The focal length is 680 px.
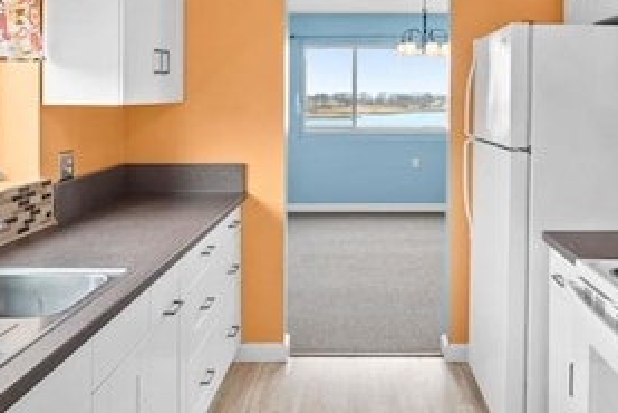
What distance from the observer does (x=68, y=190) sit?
3.01m

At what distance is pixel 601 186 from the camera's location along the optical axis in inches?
98.9

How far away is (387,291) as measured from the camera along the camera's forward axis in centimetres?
495

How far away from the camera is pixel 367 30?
7407 millimetres

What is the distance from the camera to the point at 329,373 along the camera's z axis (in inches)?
142

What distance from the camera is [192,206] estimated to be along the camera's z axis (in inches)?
130

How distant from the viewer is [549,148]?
2500 millimetres

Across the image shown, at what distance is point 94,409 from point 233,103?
2096 millimetres

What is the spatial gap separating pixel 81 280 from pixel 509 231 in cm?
153

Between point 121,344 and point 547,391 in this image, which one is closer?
point 121,344

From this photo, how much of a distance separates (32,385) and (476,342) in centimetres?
227

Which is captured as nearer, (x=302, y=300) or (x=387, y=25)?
(x=302, y=300)

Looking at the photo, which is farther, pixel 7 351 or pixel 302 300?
pixel 302 300

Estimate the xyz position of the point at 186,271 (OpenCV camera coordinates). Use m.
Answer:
(-0.43, 0.22, 2.57)

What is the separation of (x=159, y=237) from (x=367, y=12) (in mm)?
5328

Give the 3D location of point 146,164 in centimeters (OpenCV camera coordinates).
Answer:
(-85, -25, 370)

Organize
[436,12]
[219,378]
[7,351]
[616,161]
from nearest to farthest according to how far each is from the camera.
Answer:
[7,351] < [616,161] < [219,378] < [436,12]

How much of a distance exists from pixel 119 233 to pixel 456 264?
1.78 meters

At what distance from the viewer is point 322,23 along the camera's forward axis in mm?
7410

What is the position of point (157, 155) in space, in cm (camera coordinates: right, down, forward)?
(-80, -29, 370)

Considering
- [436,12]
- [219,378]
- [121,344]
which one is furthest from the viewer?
[436,12]

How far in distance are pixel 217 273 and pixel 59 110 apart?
0.97m

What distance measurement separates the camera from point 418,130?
7.70m
